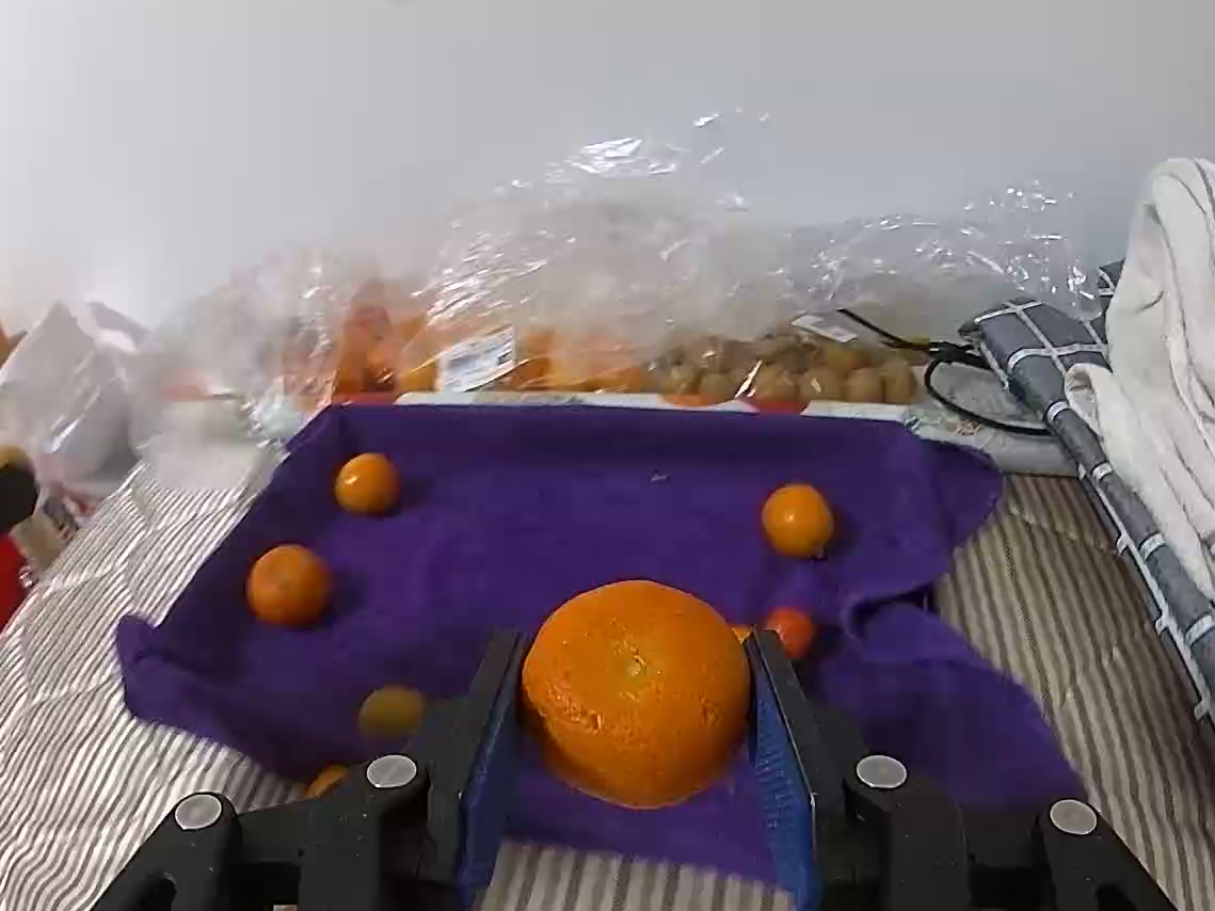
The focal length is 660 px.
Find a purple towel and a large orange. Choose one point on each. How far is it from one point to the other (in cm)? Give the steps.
Purple towel: pixel (525, 507), depth: about 33.5 cm
Large orange: pixel (632, 675), depth: about 9.8 cm
Offset across the image: about 5.8 cm
Depth offset = 33.5 - 9.8 = 23.7 cm
Straight-line distance = sqrt(offset across the image^2 + depth offset^2) = sqrt(5.8^2 + 23.7^2) = 24.4 cm
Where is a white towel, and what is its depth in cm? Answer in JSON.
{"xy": [1183, 329], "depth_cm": 22.4}
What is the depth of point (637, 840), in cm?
18.4
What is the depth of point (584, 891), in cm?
18.7
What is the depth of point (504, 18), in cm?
36.3
